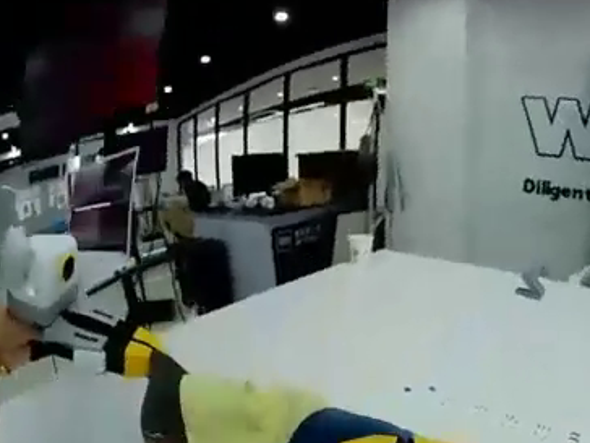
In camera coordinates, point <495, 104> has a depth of 2208 millimeters.
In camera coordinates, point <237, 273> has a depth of 2653 millimeters.
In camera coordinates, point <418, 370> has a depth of 438 millimeters.
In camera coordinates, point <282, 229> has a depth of 2352 millimeters.
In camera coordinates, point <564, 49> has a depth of 1718 millimeters.
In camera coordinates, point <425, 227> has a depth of 2527 millimeters.
